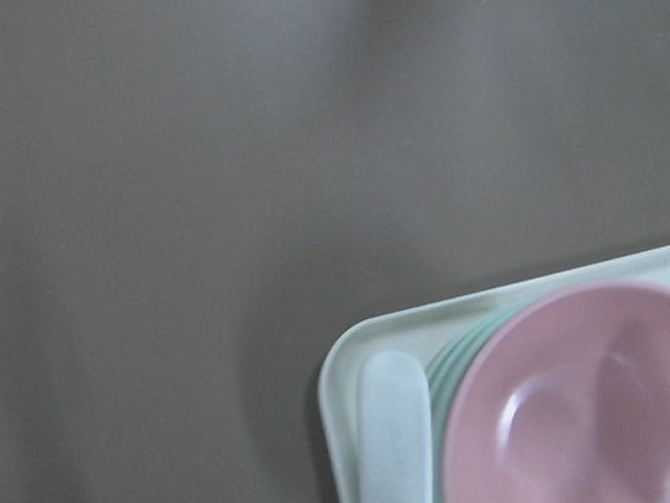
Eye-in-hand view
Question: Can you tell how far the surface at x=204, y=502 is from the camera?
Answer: 27.6 cm from the camera.

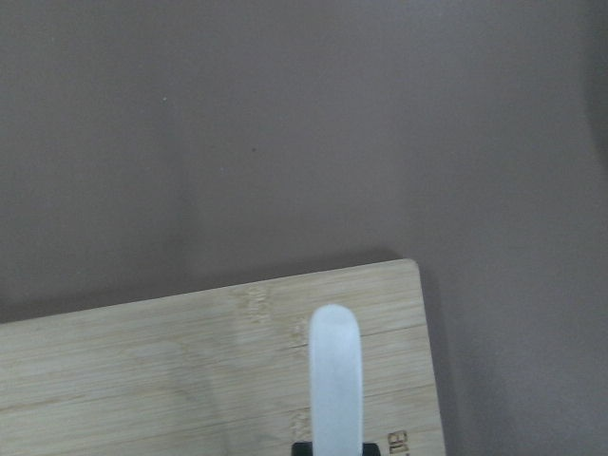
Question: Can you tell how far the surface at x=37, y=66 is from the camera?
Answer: 23.1 cm from the camera.

